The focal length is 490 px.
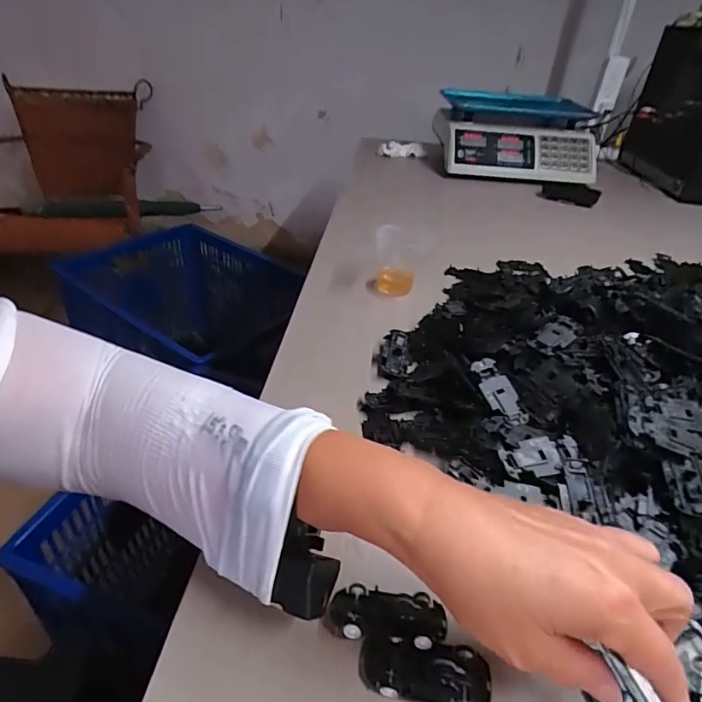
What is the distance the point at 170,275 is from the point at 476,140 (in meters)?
1.070

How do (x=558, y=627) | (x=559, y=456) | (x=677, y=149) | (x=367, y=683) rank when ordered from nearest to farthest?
(x=558, y=627) → (x=367, y=683) → (x=559, y=456) → (x=677, y=149)

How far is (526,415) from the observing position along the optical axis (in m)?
0.419

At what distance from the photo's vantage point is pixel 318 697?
10.06 inches

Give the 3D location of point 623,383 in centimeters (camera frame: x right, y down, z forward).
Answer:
(22.6, 2.7, 40.7)

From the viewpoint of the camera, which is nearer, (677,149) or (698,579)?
(698,579)

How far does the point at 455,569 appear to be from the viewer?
0.212 m

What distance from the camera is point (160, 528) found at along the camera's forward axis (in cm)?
97.4

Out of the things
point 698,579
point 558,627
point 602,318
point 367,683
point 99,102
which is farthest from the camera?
point 99,102

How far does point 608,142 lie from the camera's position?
1240 mm

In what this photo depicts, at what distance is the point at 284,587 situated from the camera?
0.832 ft

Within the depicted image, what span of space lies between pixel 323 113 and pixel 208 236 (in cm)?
63.7

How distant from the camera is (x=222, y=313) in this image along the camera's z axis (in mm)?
1646

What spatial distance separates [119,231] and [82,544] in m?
1.106

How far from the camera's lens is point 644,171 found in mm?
1157

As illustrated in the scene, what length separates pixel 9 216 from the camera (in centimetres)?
159.5

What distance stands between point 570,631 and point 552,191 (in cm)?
100.7

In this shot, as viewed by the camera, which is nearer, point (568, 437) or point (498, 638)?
point (498, 638)

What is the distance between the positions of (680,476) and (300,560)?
0.285 m

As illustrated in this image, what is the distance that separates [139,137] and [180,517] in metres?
1.920

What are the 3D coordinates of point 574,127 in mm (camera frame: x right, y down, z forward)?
(509, -509, 1113)

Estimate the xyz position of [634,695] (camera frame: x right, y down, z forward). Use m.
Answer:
(0.152, 0.184, 0.261)

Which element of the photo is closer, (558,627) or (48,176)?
(558,627)
